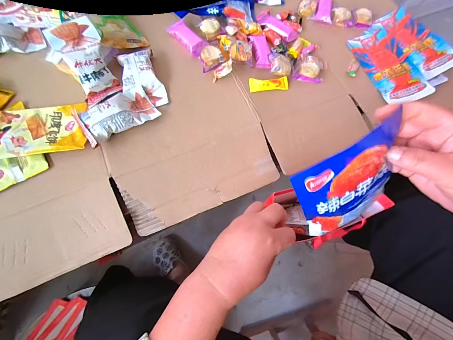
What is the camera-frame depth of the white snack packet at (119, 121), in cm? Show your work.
Opposite edges: (85, 133), (151, 103)
Actual size parallel to the image plane: about 13.0 cm
Size in pixels = sqrt((151 - 85)^2 + (133 - 103)^2) = 72 px
Focal length: about 230 px
Distance = focal length * actual size / size in pixels = 230 * 13.0 / 72 = 41.5 cm
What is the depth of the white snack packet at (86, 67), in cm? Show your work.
Opposite edges: (57, 25), (108, 96)
Actual size parallel to the image plane: about 15.5 cm
Size in pixels = sqrt((108 - 57)^2 + (96 - 25)^2) = 87 px
Distance = focal length * actual size / size in pixels = 230 * 15.5 / 87 = 41.0 cm
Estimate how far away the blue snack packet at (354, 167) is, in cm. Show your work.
Opposite edges: (290, 182), (402, 111)
Actual size parallel to the image plane: about 14.5 cm
Size in pixels = sqrt((402 - 290)^2 + (182 - 111)^2) = 133 px
Distance = focal length * actual size / size in pixels = 230 * 14.5 / 133 = 25.1 cm
